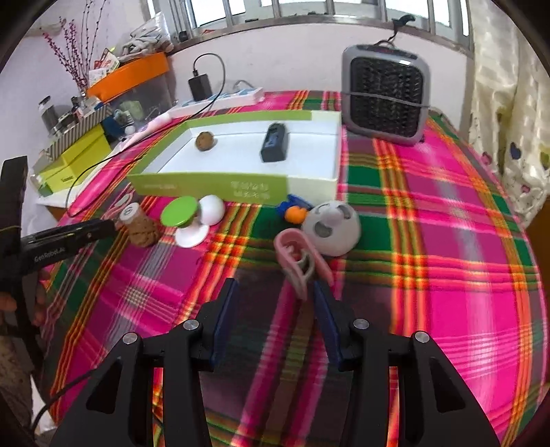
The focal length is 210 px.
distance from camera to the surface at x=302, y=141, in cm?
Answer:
Maybe 25.0 centimeters.
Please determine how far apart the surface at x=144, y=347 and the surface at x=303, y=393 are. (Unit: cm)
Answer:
8.6 centimeters
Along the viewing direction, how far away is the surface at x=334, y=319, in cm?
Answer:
Depth: 8.0 centimeters.
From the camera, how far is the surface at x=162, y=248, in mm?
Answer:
173 millimeters.
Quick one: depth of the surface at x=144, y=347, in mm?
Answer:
Its depth is about 62 millimeters.
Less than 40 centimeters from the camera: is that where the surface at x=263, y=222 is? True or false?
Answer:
True
